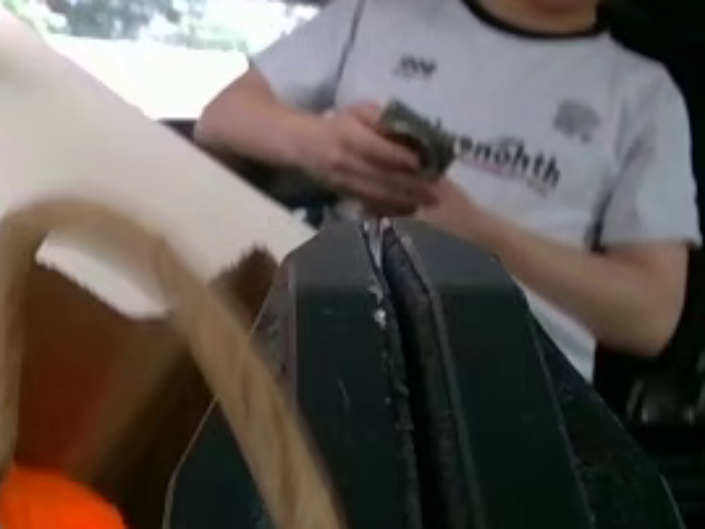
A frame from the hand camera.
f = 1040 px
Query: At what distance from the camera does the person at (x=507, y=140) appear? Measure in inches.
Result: 44.0 inches, roughly.
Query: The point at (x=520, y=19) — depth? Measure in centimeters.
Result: Around 116.5 centimeters.
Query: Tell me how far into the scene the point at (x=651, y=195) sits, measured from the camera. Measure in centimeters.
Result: Somewhere near 112.3 centimeters.
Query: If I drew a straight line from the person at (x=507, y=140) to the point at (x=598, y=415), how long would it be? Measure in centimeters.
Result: Just about 106.5 centimeters.
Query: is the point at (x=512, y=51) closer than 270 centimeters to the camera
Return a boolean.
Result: true
